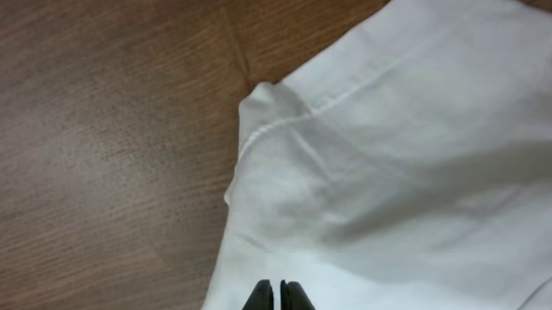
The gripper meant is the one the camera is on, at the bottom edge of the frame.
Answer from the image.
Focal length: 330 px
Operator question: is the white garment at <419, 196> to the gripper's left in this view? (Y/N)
N
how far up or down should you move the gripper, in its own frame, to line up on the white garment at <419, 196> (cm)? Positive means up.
0.2
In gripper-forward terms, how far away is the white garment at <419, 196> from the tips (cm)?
5.7
